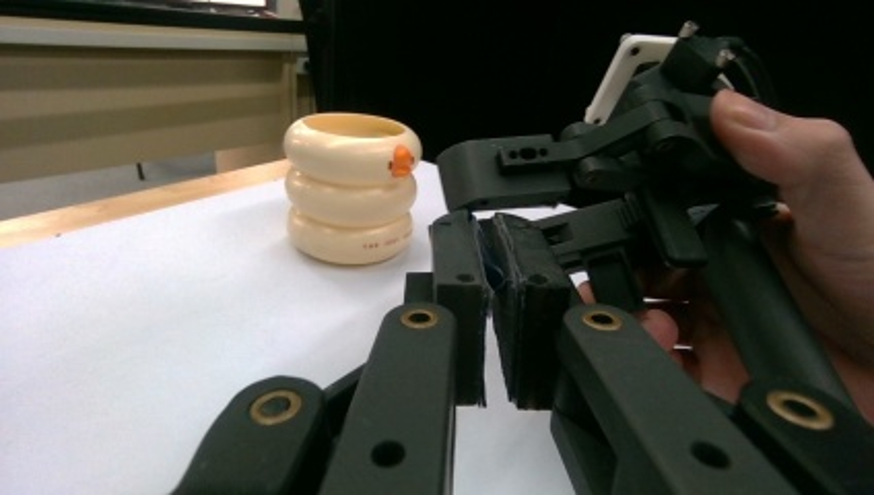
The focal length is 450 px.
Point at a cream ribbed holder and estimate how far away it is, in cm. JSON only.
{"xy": [353, 151], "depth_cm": 30.3}
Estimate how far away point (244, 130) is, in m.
1.702
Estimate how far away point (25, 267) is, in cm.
29.8
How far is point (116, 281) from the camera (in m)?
0.297
